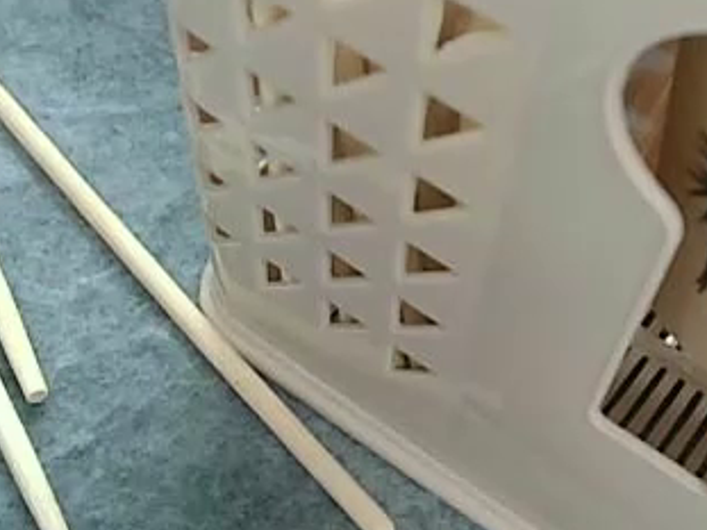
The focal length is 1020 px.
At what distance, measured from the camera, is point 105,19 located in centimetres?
28.7

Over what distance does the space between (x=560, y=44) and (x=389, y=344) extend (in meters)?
0.083

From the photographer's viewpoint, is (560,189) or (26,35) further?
(26,35)

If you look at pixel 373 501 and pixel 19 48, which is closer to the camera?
pixel 373 501

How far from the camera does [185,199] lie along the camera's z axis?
9.88 inches

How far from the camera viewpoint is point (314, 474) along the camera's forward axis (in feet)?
0.676

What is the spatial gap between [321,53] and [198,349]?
3.87 inches

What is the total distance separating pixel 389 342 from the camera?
0.185m

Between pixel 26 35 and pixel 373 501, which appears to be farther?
pixel 26 35

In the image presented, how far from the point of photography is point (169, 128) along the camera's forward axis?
26.4 centimetres

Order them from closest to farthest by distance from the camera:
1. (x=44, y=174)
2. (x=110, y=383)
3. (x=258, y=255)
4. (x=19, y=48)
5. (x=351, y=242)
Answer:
1. (x=351, y=242)
2. (x=258, y=255)
3. (x=110, y=383)
4. (x=44, y=174)
5. (x=19, y=48)

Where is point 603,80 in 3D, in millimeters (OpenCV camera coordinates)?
(27, -20, 112)

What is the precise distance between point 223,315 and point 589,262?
0.110m

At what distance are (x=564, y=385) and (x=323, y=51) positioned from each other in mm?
61

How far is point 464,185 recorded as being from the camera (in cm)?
14.1

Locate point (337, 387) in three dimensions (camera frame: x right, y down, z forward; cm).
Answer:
(-0.3, 2.6, 21.3)

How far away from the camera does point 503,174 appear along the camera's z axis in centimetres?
13.4

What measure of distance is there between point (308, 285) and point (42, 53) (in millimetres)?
125

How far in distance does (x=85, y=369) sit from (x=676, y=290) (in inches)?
5.20

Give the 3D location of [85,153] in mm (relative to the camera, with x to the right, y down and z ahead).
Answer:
(-64, -26, 257)

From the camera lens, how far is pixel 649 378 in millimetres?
161

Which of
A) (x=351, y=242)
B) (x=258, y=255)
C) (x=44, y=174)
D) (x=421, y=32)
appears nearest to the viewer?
(x=421, y=32)

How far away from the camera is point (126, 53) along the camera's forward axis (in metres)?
0.280
